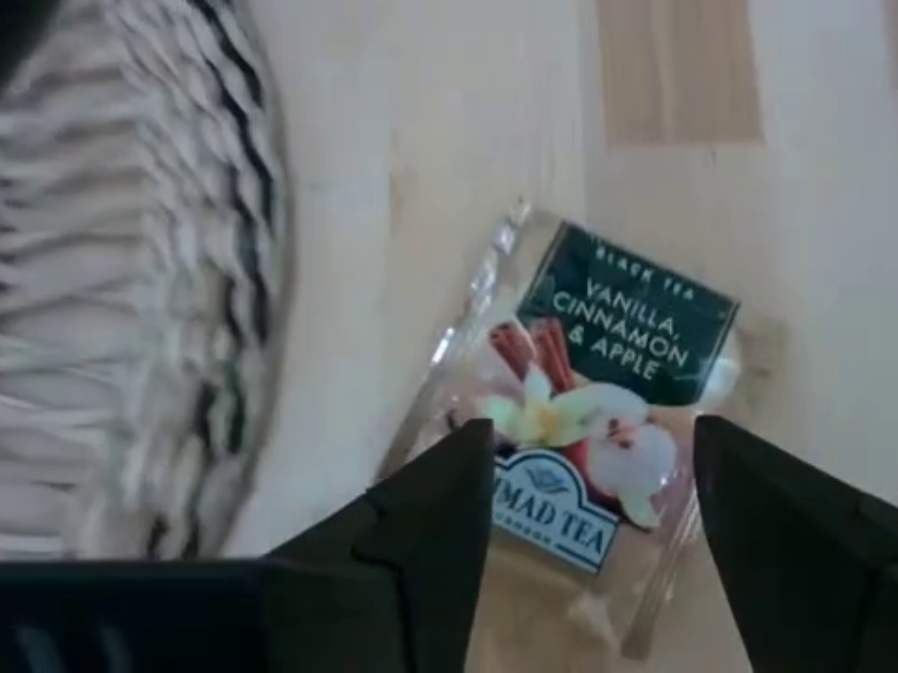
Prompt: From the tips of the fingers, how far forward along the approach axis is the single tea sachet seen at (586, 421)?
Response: 18 mm.

